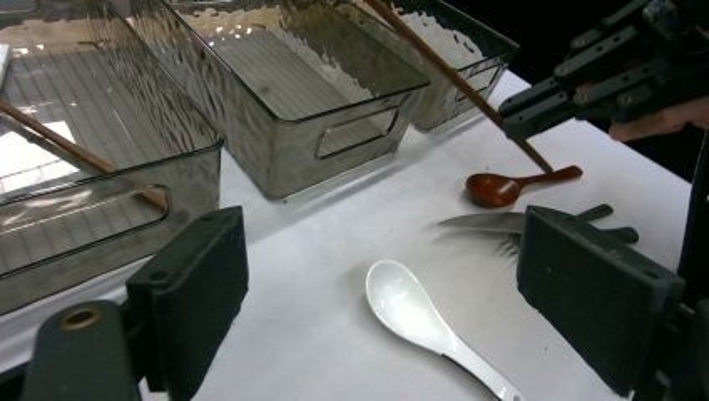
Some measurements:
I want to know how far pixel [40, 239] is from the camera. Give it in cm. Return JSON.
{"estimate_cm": 21}
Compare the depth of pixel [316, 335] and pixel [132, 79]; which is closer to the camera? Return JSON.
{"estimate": "pixel [316, 335]"}
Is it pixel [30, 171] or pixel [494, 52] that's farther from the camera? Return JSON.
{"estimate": "pixel [494, 52]"}
